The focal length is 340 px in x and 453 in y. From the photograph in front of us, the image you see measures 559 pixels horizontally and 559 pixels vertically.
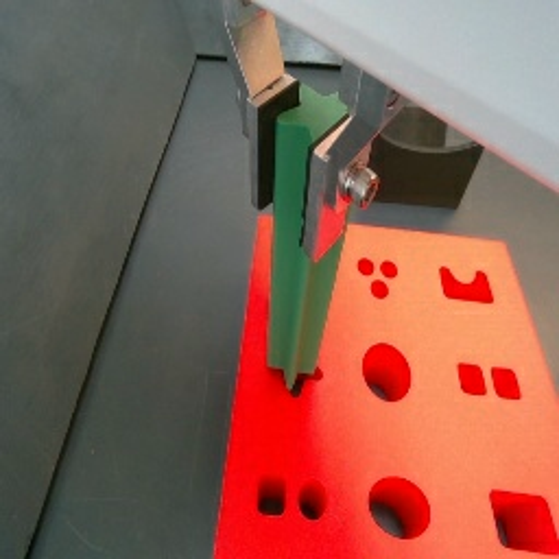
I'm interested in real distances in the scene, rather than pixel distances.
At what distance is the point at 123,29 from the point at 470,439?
0.491m

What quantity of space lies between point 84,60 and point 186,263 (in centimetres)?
20.0

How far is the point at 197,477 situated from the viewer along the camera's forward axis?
0.845 ft

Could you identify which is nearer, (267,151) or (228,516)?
(267,151)

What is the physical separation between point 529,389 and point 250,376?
20.0cm

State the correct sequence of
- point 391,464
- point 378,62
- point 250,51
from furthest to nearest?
1. point 391,464
2. point 250,51
3. point 378,62

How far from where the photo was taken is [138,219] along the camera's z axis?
385mm

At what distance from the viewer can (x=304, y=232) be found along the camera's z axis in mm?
140

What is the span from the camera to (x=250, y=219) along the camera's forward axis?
0.387 metres

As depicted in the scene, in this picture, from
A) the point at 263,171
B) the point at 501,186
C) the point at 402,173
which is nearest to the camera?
the point at 263,171

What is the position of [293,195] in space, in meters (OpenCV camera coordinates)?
(0.009, -0.027, 0.144)

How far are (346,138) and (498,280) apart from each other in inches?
9.84

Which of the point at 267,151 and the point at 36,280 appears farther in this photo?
the point at 36,280

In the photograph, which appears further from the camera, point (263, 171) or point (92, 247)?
point (92, 247)

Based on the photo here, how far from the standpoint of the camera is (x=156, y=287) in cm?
34.1

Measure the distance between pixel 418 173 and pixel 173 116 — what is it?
0.322m

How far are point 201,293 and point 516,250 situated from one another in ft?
1.119

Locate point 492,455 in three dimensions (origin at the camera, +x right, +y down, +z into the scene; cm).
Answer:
(14.3, 8.5, 22.1)

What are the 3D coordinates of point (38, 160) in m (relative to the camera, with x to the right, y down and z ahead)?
(-0.207, -0.080, 0.298)

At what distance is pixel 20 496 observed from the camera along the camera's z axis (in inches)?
9.08

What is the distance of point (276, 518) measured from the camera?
0.662 feet

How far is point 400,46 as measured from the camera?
0.071 metres

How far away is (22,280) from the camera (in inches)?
10.38
